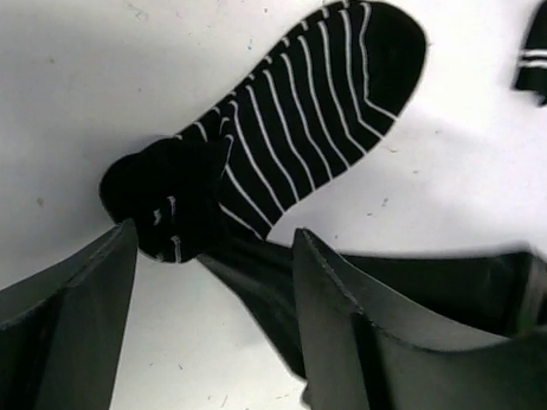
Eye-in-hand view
How far does the hand need to go straight ahead to be even with the sock @ column 333, row 85? Give it in millimetres. Roughly is fine. Number only.
107

What side-to-side motion aligns the claw with the sock @ column 333, row 85? Give it in millimetres. Roughly is fine.
right: 56

